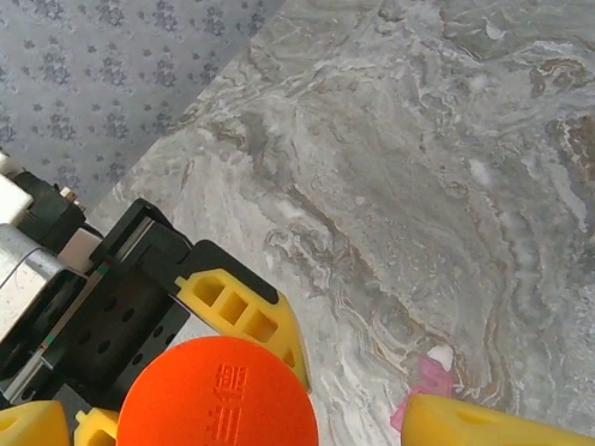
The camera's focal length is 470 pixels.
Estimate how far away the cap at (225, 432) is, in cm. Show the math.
Physical span ≈ 4.9 cm
Endpoints: (116, 432), (317, 432)
Span in the image = 317 - 116 = 201 px
Depth = focal length × physical span / span in the image = 470 × 4.9 / 201 = 11.5 cm
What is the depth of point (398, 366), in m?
0.40
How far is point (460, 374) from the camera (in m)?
0.37
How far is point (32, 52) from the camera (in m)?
0.64
